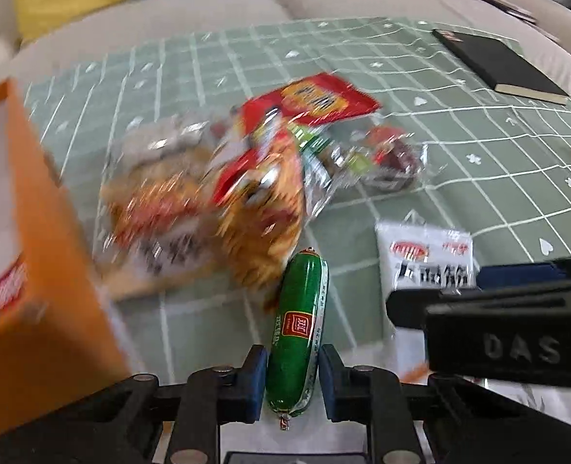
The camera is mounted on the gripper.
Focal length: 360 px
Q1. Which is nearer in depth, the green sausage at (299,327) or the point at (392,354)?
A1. green sausage at (299,327)

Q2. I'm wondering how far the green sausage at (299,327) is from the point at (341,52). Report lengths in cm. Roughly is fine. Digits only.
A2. 40

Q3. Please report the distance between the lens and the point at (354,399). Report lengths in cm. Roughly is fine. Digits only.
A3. 9

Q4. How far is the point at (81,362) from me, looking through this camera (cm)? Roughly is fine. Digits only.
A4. 8

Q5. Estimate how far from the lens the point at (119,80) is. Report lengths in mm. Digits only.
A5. 413

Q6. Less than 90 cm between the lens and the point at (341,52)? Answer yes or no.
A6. Yes.

